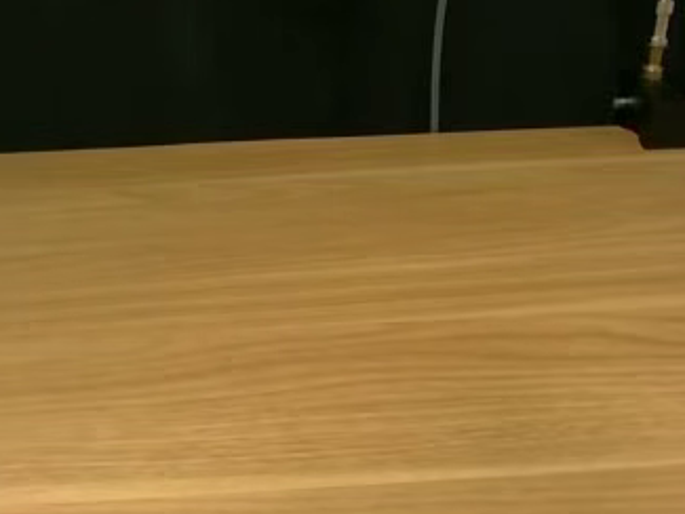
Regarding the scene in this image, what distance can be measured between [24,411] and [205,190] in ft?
0.753

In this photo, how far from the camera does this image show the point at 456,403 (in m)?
0.348

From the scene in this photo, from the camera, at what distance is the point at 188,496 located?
0.302 metres

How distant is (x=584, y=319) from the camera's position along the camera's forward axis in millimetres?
402

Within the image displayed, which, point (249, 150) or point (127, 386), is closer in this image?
point (127, 386)

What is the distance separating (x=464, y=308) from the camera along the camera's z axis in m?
0.413

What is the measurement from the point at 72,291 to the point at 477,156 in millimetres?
292

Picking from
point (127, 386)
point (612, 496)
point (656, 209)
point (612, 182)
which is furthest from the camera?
point (612, 182)

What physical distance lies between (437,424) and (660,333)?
0.415 feet

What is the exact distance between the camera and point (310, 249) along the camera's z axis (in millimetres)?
469

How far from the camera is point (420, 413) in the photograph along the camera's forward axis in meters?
0.343

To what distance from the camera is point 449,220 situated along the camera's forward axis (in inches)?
19.62

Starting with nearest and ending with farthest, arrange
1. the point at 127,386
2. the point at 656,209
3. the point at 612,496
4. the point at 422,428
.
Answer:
1. the point at 612,496
2. the point at 422,428
3. the point at 127,386
4. the point at 656,209

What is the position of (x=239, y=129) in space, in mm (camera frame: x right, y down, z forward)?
(-88, -108, 704)

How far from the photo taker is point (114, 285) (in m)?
0.436

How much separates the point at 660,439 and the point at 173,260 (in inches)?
10.46

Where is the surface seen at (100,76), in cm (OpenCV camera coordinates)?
(-19.9, -14.7, 67.2)

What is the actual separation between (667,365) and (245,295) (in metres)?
0.204

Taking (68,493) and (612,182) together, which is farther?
(612,182)

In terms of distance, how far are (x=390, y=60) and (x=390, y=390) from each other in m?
0.400

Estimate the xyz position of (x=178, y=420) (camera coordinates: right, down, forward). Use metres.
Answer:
(-0.069, 0.068, 0.340)

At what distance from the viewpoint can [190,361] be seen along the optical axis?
37.6 centimetres

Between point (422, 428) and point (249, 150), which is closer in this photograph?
point (422, 428)
